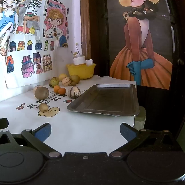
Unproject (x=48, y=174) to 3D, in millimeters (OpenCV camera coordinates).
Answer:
(-20, 38, 35)

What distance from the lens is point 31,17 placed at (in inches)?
15.29

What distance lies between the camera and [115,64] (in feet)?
3.096

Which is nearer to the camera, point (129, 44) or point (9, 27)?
point (9, 27)

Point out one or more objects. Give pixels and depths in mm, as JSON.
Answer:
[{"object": "yellow bowl", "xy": [81, 71], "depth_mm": 655}, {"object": "empty metal tray", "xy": [107, 99], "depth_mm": 379}, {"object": "small tan fruit", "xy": [43, 107], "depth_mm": 288}, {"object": "brown kiwi", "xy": [41, 92], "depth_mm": 367}]

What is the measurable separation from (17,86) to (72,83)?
0.286 metres

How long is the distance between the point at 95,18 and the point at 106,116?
0.894 metres

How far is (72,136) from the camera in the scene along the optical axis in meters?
0.200

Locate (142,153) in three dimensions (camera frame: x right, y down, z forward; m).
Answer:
(0.031, 0.036, 0.052)

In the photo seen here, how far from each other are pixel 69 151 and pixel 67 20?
0.836 m

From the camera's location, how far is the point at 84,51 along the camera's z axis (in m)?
0.786

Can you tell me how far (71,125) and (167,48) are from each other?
37.92 inches

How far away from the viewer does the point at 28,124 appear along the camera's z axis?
0.227 meters

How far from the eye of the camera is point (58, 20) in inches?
22.89

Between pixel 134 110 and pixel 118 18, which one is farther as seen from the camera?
pixel 118 18

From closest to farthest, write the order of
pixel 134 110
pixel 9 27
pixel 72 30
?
pixel 134 110 < pixel 9 27 < pixel 72 30

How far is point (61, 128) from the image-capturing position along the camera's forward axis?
0.737ft

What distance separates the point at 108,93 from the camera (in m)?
0.445
